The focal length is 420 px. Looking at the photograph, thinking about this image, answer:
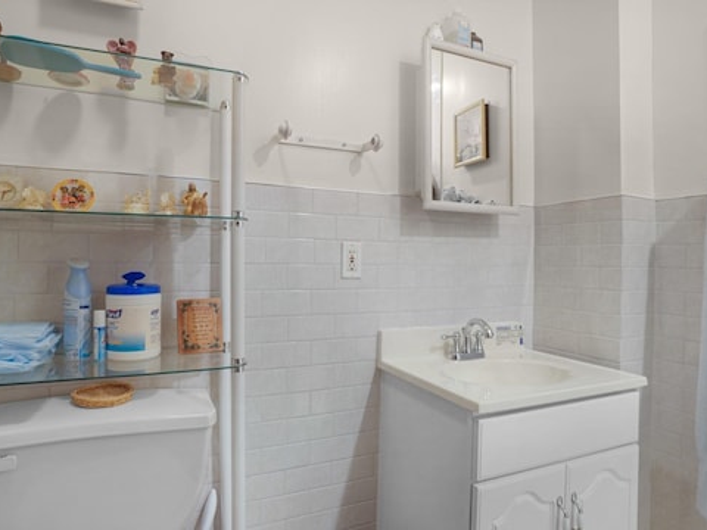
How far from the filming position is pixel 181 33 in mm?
1160

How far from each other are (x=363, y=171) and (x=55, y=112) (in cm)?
87

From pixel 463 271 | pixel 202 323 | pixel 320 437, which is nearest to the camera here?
pixel 202 323

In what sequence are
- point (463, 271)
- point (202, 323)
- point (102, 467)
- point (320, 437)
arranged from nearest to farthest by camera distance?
point (102, 467)
point (202, 323)
point (320, 437)
point (463, 271)

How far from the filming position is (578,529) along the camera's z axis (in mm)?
1114

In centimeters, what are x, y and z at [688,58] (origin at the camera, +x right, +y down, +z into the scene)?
(109, -68, 142)

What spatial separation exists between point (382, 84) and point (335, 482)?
1.33 meters

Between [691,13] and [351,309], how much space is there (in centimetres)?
147

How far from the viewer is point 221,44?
1203 mm

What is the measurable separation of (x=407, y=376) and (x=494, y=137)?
941 millimetres

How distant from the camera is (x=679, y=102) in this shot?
1.44 meters

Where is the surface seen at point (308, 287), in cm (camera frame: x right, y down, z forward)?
(-14, 7, 131)

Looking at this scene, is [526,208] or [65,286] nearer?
[65,286]

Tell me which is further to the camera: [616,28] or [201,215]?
[616,28]

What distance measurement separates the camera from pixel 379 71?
1.43 metres

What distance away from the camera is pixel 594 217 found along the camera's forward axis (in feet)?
5.02

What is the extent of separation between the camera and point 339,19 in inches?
53.8

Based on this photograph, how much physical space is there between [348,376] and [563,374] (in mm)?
694

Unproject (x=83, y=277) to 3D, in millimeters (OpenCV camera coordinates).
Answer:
(-656, 30, 988)

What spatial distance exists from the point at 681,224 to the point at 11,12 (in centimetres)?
204

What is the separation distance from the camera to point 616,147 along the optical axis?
1464 millimetres

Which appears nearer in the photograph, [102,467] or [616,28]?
[102,467]

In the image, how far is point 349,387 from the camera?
1.37 metres
